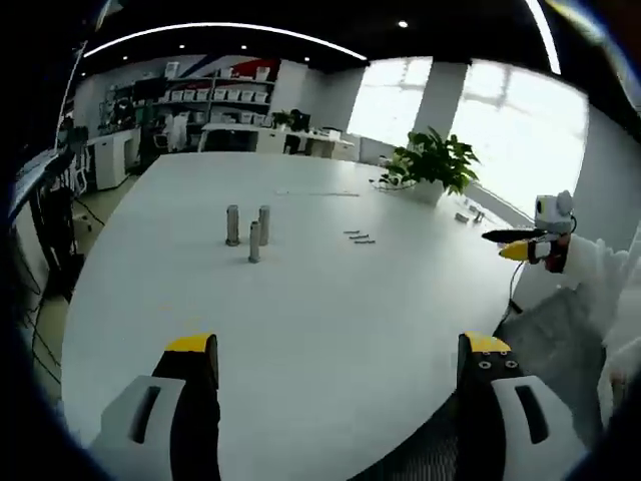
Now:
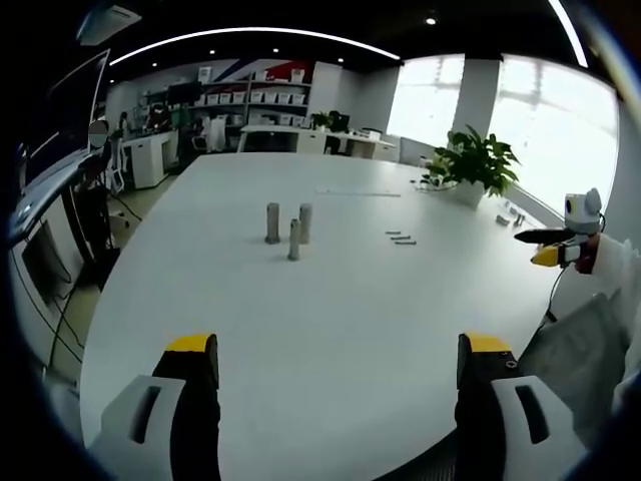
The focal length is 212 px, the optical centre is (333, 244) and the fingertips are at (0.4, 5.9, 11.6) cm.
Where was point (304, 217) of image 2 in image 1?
[264, 219]
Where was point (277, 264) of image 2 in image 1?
[240, 266]
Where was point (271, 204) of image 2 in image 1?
[231, 207]
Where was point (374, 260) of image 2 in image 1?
[334, 260]
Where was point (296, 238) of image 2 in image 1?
[256, 240]
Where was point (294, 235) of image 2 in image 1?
[254, 238]
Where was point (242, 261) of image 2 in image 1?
[206, 264]
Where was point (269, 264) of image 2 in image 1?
[232, 267]
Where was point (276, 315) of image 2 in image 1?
[243, 317]
